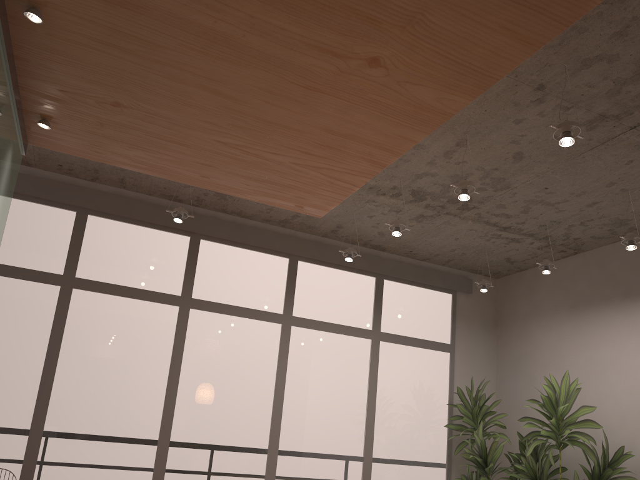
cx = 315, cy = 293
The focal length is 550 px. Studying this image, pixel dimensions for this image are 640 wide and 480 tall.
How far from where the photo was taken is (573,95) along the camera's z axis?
3.19 m

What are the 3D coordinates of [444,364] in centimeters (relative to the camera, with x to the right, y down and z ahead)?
(144, 80, 619)

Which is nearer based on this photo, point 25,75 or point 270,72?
point 270,72

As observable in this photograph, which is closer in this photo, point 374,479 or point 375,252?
point 374,479

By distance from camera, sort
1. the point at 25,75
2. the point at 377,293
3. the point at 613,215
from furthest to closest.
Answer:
the point at 377,293 → the point at 613,215 → the point at 25,75

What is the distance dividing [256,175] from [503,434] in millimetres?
4006

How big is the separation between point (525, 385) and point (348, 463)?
213 cm

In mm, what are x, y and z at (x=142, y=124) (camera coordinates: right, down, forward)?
(-767, -748, 2435)

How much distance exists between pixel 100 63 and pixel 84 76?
0.13 meters

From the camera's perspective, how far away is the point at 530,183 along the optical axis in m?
4.28

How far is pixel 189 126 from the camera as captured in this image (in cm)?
242

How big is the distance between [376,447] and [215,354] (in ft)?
6.30

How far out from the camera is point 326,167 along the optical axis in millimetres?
2666

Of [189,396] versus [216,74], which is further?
[189,396]

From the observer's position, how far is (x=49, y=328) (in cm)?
466

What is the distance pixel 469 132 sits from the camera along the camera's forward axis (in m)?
3.67

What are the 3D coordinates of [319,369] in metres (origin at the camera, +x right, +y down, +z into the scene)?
(0.03, 0.77, 5.56)

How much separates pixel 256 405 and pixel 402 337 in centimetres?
179

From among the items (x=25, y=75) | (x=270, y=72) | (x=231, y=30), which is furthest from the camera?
(x=25, y=75)

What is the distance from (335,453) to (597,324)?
2829mm

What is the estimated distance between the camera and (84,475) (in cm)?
455

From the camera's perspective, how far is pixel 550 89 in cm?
315

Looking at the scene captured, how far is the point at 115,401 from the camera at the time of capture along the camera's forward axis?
4753mm
